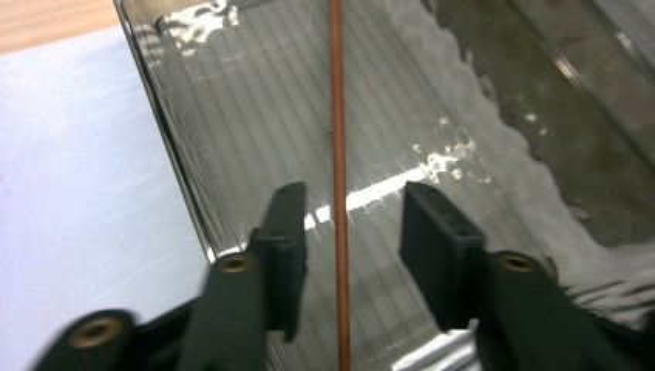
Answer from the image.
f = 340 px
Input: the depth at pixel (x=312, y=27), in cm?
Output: 22.7 centimeters
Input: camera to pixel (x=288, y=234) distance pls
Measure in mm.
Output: 78 millimeters
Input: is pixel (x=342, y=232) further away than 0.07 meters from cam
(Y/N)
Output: Y
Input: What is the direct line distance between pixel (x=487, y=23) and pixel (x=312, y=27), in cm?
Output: 11.4 centimeters
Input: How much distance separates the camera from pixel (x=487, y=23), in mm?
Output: 159 millimeters
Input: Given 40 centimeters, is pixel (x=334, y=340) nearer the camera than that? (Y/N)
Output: Y
